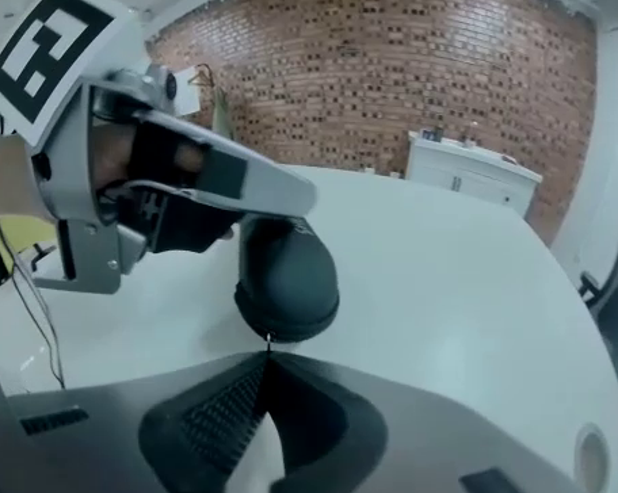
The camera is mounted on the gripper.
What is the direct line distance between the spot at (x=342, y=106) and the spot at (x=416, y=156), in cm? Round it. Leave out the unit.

84

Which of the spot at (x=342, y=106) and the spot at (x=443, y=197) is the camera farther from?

spot at (x=342, y=106)

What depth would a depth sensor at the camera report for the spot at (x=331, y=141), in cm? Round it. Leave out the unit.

192

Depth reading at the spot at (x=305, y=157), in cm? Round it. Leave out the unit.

209

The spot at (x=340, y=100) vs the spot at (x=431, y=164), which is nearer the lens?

spot at (x=431, y=164)

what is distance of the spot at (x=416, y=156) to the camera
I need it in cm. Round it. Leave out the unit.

137

